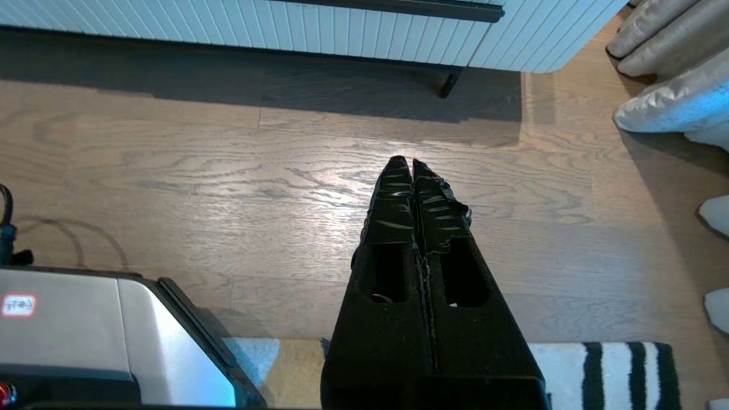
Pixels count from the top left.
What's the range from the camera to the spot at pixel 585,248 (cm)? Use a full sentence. The range from the camera to the spot at pixel 585,248 is 72.1 cm.
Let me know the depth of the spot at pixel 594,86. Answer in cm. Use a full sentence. From the lens, the spot at pixel 594,86 is about 78.3 cm away.
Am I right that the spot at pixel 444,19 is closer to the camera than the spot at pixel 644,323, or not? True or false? True.
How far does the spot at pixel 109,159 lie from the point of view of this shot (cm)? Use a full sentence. The range from the camera to the spot at pixel 109,159 is 70.9 cm.
